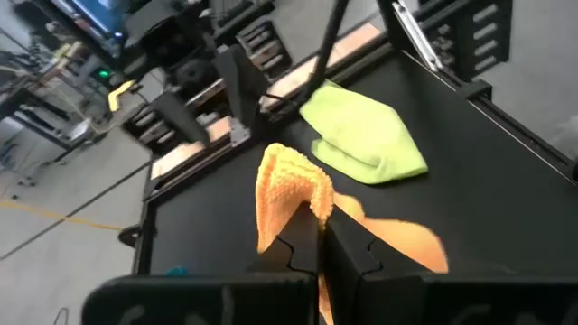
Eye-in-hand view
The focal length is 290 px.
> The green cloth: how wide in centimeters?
13.7cm
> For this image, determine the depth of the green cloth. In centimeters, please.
48.2cm
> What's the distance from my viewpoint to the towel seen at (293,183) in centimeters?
10.1cm
